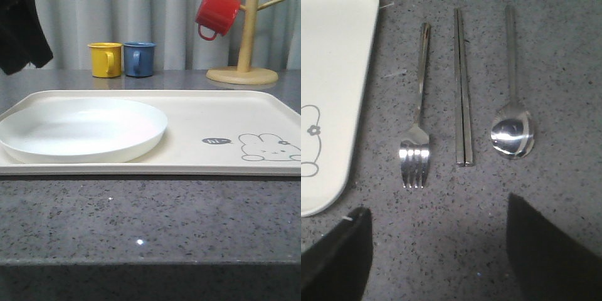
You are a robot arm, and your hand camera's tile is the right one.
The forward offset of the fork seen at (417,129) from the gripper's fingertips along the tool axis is 161 millimeters.
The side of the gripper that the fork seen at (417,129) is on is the left.
